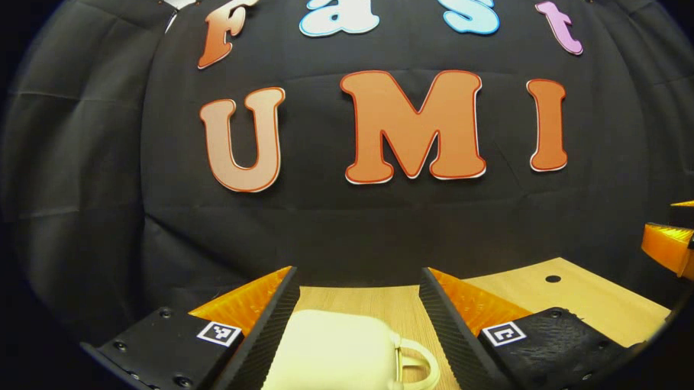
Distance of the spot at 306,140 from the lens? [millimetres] 613 millimetres
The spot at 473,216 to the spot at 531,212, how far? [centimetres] 18.8 centimetres
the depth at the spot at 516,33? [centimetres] 41.7 centimetres
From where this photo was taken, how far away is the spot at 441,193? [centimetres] 60.4 centimetres
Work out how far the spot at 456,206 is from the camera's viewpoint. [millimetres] 607 millimetres
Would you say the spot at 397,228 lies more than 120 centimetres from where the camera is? No
